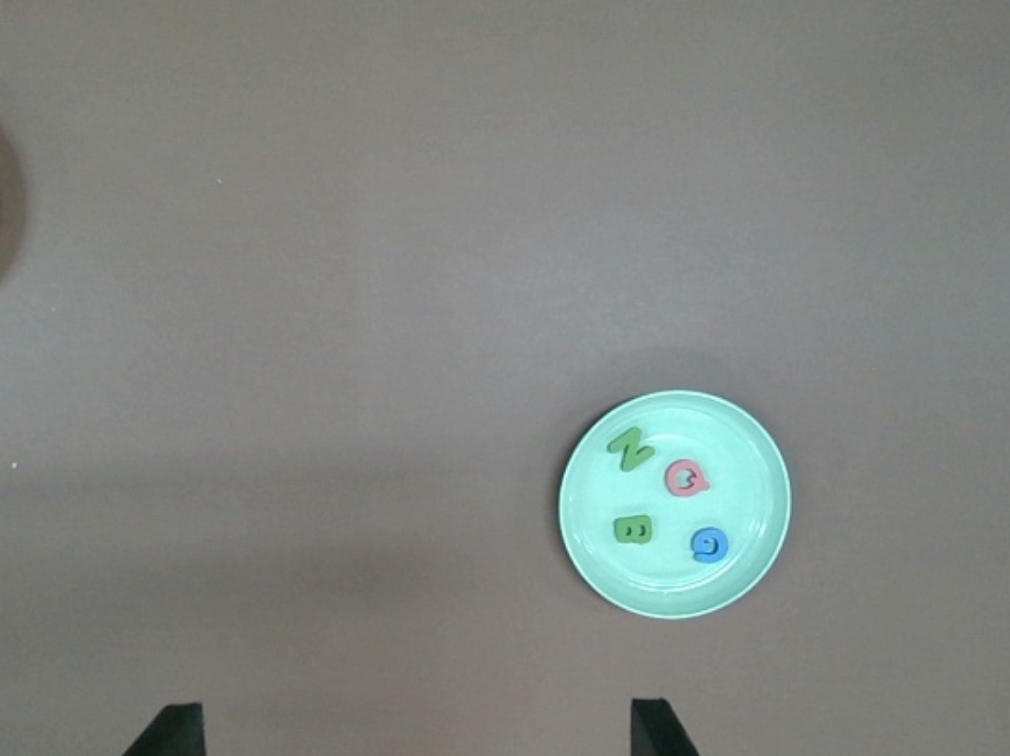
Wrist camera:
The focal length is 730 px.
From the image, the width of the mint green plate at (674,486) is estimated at 19.7 centimeters.
